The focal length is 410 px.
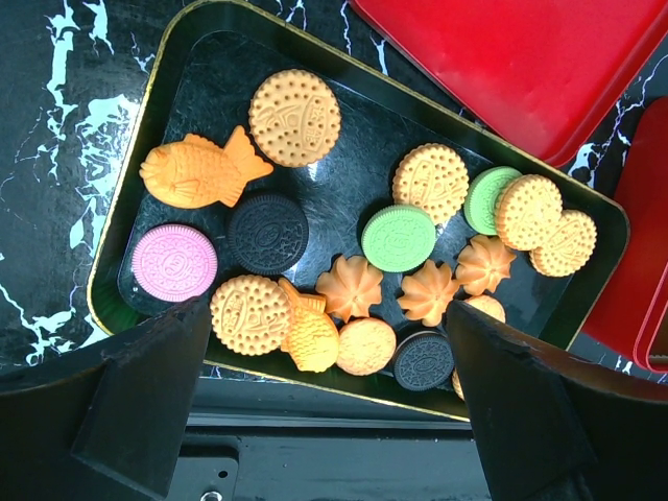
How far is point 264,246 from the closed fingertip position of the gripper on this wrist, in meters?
0.085

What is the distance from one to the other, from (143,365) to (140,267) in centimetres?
13.7

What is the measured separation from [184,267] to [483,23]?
0.218 meters

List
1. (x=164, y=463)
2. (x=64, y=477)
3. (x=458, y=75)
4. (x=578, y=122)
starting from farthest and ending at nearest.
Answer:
(x=578, y=122) > (x=458, y=75) > (x=164, y=463) > (x=64, y=477)

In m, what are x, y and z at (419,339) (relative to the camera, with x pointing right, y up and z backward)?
(0.055, -0.056, -0.267)

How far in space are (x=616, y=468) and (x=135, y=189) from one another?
0.695ft

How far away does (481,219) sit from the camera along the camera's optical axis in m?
0.256

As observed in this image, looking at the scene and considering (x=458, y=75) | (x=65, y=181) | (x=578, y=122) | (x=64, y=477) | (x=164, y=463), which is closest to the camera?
(x=64, y=477)

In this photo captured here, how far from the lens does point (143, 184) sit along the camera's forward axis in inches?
8.20

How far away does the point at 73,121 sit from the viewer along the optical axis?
197mm

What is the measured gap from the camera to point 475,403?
0.398 ft

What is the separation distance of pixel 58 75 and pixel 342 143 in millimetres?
142

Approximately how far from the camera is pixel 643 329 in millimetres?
266

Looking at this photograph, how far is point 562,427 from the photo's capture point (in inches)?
3.04

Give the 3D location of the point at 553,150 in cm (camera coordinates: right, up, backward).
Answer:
(14.3, 6.8, -26.5)

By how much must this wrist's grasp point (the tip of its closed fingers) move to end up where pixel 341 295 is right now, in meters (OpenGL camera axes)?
(0.006, -0.006, -0.095)

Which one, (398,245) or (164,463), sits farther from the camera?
(398,245)

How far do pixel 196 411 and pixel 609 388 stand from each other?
25.8 centimetres

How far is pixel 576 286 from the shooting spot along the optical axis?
0.298m

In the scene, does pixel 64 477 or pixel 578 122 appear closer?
pixel 64 477

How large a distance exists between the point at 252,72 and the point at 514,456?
199mm

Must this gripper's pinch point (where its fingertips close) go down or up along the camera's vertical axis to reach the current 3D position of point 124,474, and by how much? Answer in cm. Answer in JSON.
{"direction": "down", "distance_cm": 2.8}

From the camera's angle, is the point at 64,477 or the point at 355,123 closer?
the point at 64,477

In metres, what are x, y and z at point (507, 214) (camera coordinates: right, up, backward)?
(0.104, 0.024, -0.244)

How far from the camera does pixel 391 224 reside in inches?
9.18

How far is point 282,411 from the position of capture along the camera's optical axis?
28.9 cm

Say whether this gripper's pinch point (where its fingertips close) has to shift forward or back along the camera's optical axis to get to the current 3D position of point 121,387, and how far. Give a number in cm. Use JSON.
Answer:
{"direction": "back", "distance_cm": 6.5}
